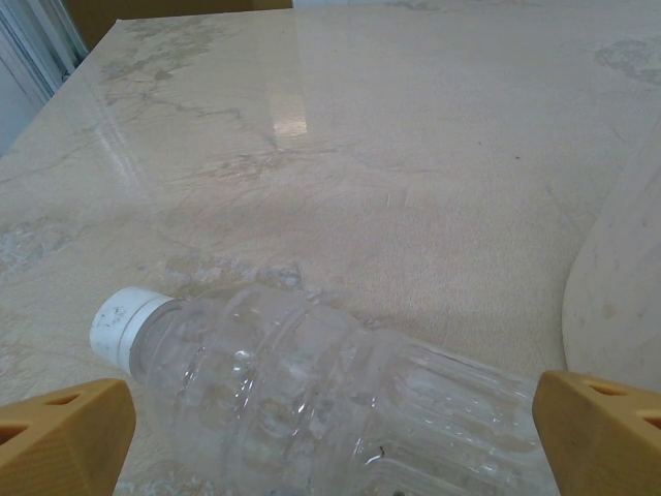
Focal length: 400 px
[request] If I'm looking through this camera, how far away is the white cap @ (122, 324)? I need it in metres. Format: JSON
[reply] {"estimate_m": 0.139}
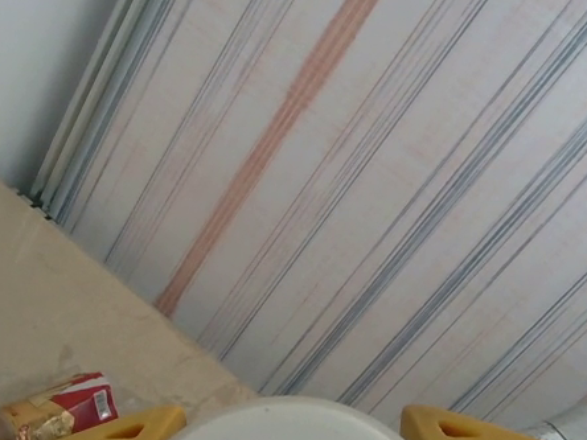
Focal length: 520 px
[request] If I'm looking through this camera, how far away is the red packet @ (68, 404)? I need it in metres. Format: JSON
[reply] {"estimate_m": 0.436}
